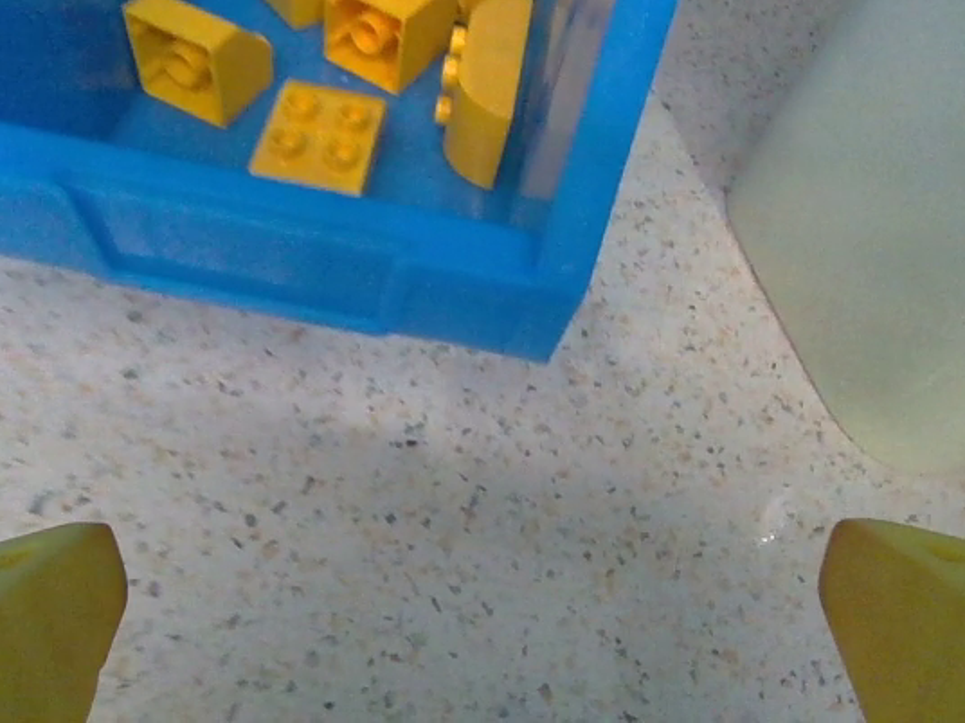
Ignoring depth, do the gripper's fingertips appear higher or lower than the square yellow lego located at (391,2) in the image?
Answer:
lower
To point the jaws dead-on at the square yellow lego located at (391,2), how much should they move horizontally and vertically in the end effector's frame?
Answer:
left by 24 mm, up by 58 mm
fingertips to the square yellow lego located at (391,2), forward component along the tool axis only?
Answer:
178 mm
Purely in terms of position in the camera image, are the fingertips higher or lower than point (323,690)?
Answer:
higher
